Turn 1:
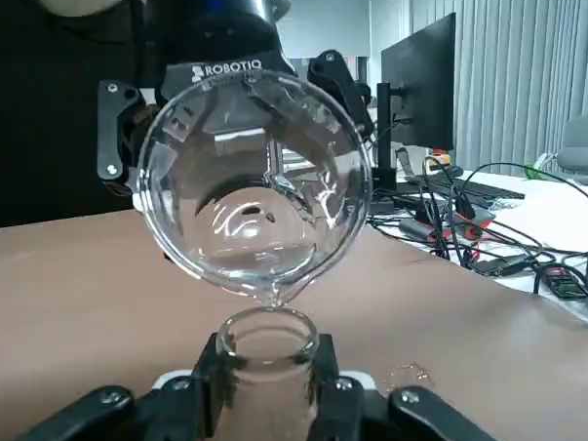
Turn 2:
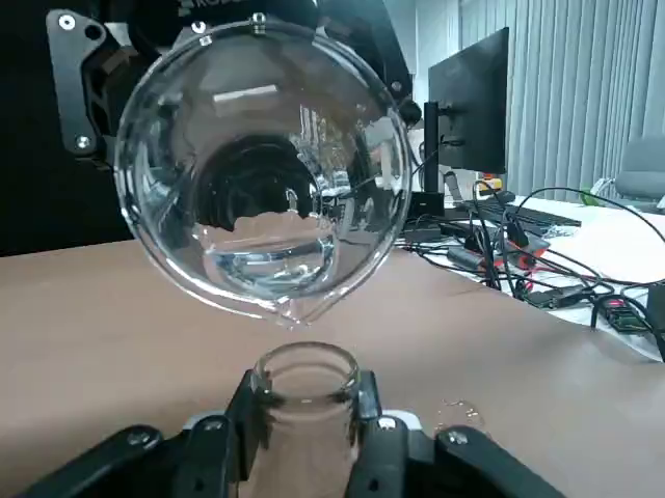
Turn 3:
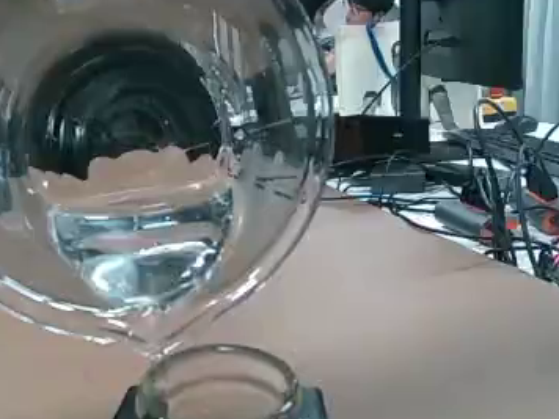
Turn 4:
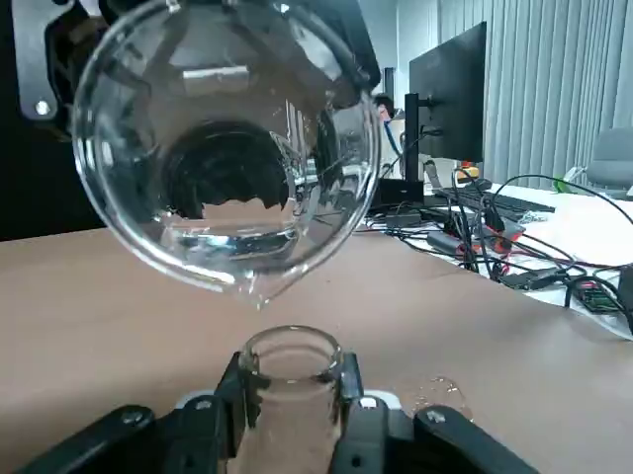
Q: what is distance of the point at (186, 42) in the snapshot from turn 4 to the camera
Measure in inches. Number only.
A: 7.0
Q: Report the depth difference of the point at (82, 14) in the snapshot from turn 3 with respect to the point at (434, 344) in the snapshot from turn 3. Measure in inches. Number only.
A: -11.7
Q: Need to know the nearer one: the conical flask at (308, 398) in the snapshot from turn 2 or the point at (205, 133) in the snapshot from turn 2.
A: conical flask at (308, 398) in the snapshot from turn 2
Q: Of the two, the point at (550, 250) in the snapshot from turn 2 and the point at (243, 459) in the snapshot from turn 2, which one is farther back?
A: point at (550, 250) in the snapshot from turn 2
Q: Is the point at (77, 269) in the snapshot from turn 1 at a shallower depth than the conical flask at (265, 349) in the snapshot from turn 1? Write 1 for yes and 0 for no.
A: 0
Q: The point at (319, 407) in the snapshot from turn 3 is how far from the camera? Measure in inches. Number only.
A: 5.6
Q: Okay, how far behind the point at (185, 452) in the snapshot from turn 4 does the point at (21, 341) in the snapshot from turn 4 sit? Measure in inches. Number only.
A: 16.2
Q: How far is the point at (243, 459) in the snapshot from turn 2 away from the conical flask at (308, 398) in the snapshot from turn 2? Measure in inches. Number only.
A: 1.0
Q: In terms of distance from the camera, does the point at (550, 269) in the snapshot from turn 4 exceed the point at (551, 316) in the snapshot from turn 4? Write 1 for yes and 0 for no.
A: 1
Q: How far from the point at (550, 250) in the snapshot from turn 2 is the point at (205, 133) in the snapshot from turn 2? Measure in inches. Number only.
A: 27.9
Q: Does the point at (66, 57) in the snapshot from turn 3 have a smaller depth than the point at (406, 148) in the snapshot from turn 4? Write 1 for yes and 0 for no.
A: 1
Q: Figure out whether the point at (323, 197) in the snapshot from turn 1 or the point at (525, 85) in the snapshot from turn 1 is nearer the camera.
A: point at (323, 197) in the snapshot from turn 1
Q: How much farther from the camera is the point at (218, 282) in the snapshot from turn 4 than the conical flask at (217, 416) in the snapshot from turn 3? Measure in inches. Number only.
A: 1.8
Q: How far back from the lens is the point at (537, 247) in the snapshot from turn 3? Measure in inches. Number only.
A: 25.0
